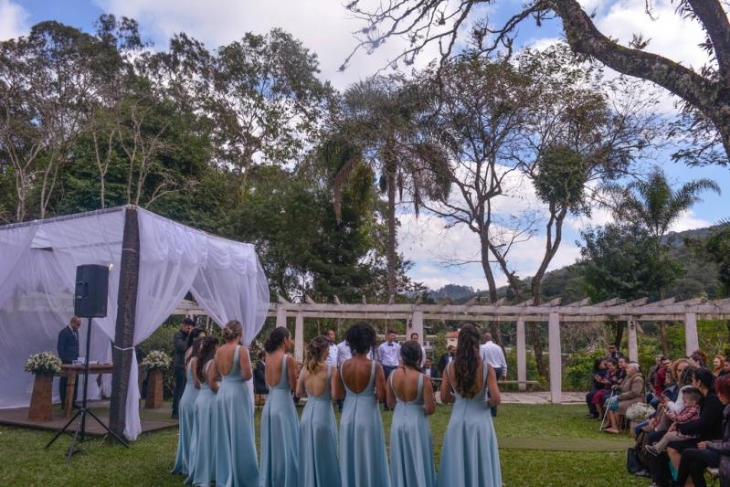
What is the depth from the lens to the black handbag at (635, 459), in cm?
674.6
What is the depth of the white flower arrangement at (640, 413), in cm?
776.2
